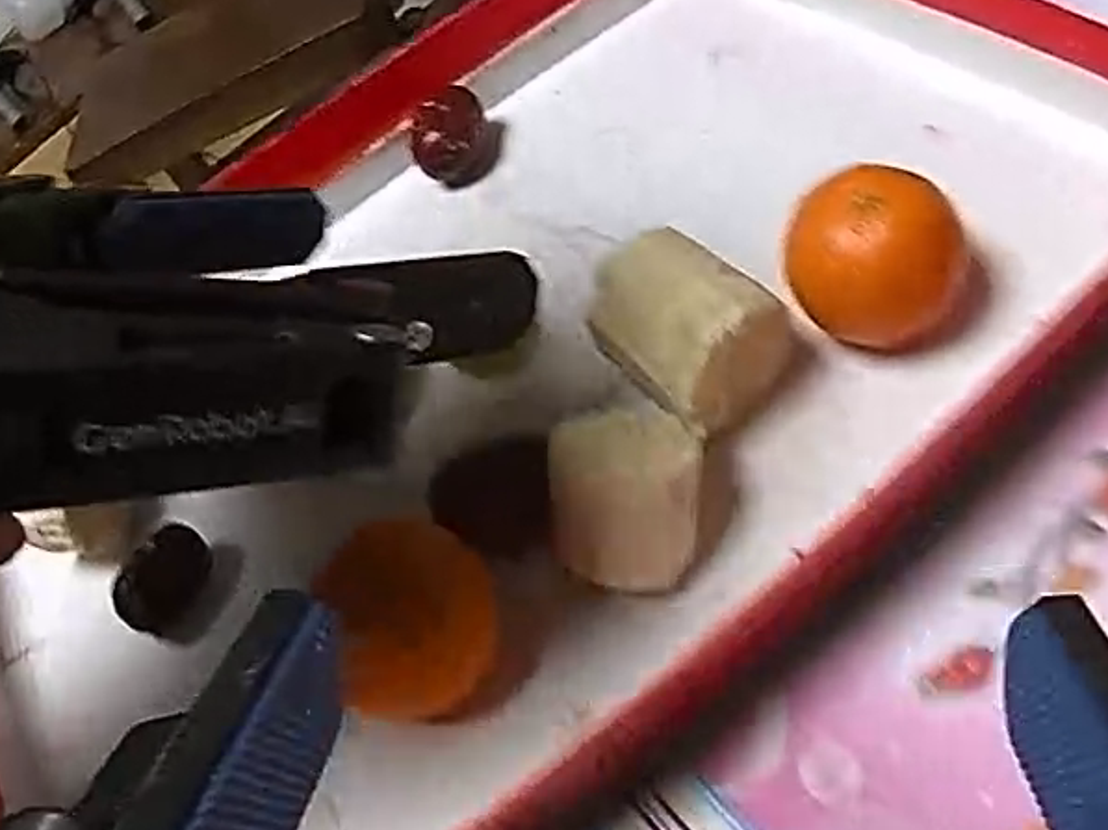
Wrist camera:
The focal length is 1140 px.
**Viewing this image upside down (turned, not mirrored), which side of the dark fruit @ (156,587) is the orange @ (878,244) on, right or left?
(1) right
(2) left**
(2)

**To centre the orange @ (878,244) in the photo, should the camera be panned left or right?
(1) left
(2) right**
(2)

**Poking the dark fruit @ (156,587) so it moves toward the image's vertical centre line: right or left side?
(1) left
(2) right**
(1)

